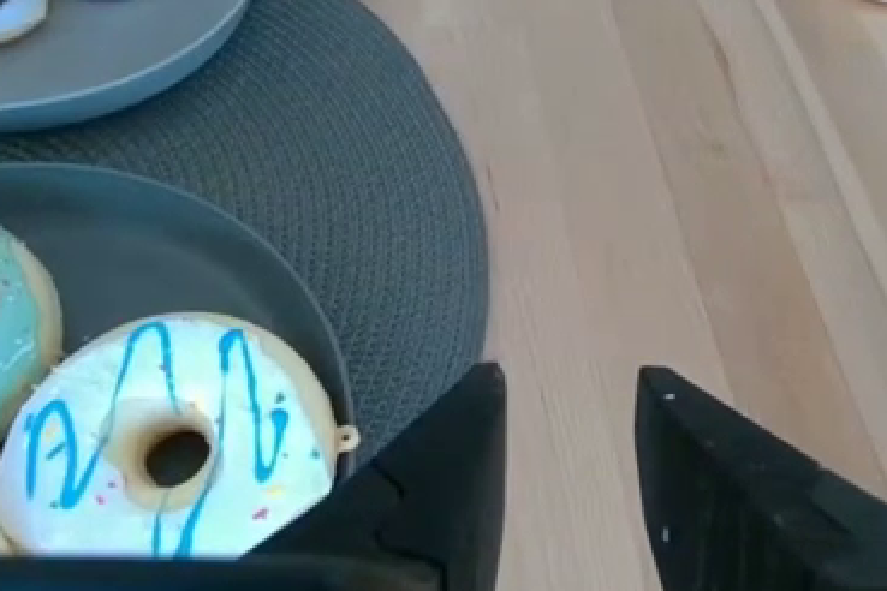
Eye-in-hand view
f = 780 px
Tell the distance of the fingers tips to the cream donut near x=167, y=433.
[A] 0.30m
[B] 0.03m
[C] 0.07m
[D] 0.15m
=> [D] 0.15m
